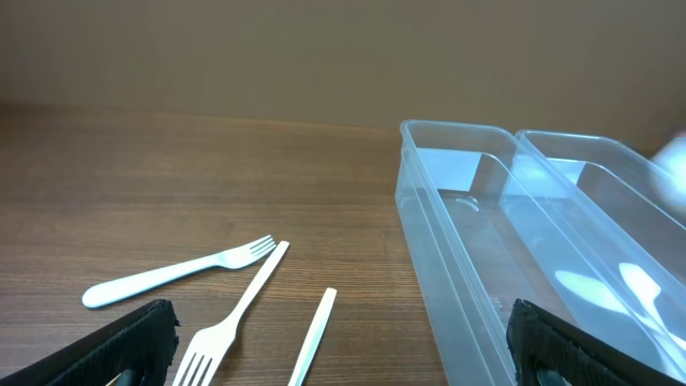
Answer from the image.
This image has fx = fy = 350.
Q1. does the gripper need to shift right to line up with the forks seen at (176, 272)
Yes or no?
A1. no

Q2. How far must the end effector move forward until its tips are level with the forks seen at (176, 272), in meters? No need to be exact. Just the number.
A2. 0.17

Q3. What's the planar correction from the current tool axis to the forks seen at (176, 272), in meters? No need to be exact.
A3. left 0.15 / down 0.12

